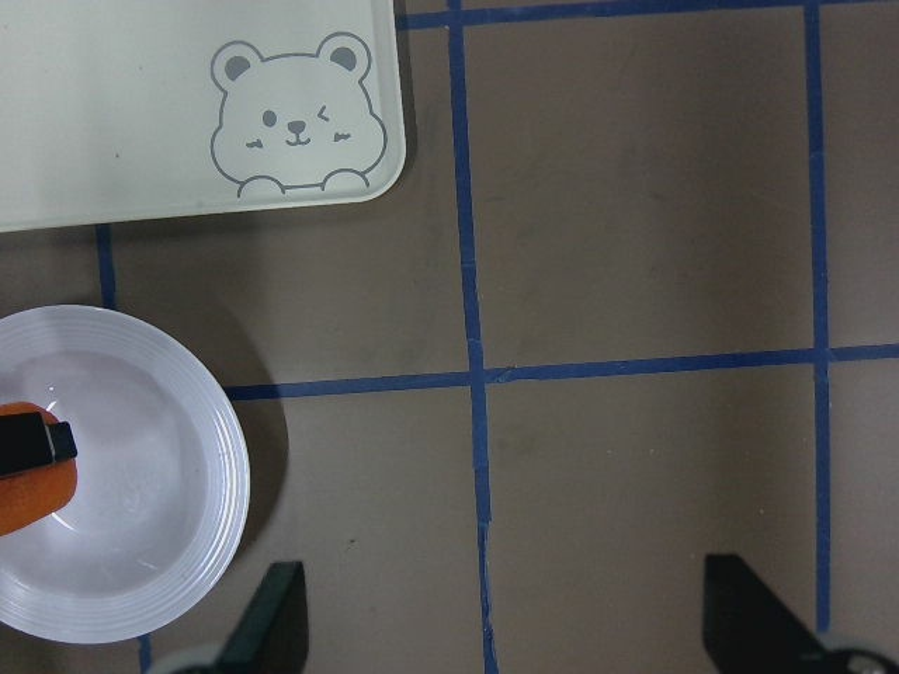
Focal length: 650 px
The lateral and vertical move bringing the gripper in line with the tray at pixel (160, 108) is 205 millimetres left and 177 millimetres up.
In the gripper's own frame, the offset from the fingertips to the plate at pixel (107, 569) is 248 millimetres left, 132 millimetres down and 271 millimetres forward.
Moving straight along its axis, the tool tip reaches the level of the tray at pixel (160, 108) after 290 millimetres.
